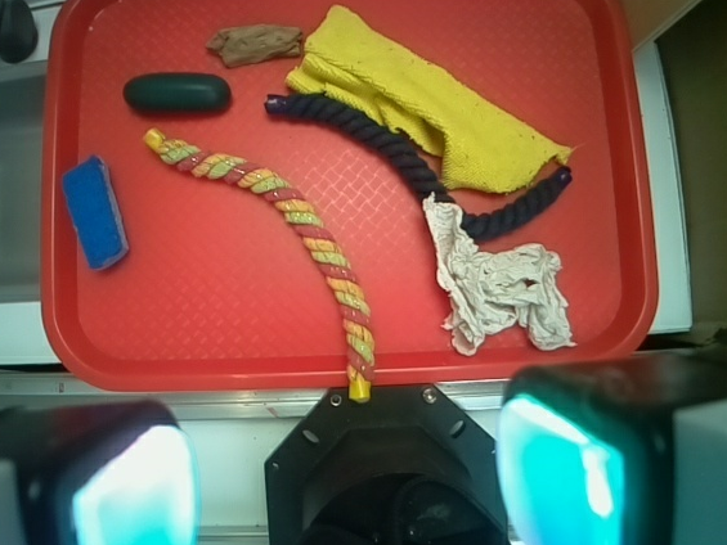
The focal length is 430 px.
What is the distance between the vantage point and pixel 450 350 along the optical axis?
0.29 m

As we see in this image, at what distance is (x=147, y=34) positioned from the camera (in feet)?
0.97

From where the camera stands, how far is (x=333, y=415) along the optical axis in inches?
10.28

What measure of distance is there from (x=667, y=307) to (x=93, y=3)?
1.570ft

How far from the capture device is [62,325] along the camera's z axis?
267mm

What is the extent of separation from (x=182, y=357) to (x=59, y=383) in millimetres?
93

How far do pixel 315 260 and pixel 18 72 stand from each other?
276 mm

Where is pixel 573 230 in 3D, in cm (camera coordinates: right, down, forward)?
(14.8, -3.0, 29.9)

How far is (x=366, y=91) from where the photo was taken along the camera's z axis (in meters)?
0.29

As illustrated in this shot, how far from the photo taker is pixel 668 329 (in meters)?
0.31

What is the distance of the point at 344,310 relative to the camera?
0.28 m

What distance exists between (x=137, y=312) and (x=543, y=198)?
28.8 centimetres

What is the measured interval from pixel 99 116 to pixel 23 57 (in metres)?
0.09

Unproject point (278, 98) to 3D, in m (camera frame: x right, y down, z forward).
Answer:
(-0.058, -0.120, 0.289)

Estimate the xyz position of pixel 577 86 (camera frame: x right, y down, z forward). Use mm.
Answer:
(156, -136, 306)

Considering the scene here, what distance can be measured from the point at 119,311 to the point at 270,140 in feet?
0.52

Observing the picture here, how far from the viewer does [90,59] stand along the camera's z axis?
0.960 feet

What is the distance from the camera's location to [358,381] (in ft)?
0.87
